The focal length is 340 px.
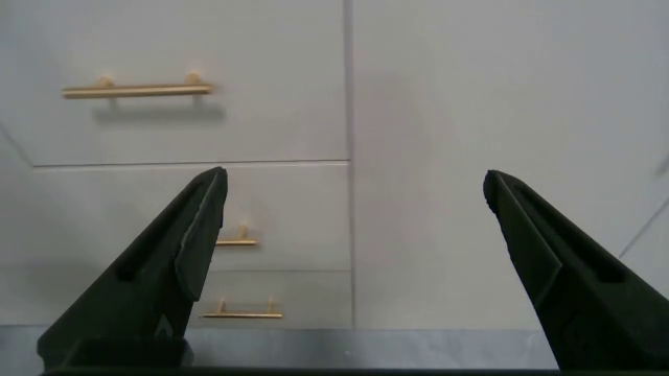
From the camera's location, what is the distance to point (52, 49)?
277 mm

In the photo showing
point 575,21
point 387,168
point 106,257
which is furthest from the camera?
point 106,257

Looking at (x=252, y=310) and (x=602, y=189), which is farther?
(x=252, y=310)

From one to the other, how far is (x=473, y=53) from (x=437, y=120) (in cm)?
6.4

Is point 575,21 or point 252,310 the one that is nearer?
point 575,21

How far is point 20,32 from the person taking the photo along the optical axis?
268 millimetres

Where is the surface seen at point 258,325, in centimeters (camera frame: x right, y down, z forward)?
(-13.6, 24.7, 61.4)

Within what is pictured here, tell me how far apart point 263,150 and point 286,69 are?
9.1 cm

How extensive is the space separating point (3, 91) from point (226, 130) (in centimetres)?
20.2

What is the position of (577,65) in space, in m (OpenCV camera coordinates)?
(0.195, -0.100, 0.270)

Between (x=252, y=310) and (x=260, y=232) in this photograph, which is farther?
(x=252, y=310)

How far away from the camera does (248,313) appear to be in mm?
572

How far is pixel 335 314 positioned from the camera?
1.891 ft

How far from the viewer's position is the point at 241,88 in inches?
11.63

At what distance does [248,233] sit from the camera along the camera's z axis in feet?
1.425

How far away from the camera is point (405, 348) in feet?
2.320

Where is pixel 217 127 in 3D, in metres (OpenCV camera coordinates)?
(-0.111, -0.059, 0.326)

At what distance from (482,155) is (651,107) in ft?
0.468

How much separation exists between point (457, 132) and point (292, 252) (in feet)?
0.852

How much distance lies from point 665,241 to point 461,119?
336 mm

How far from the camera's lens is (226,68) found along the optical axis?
0.283m

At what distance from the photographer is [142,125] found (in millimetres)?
327

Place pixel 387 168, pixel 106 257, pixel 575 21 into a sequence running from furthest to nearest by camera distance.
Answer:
pixel 106 257, pixel 387 168, pixel 575 21
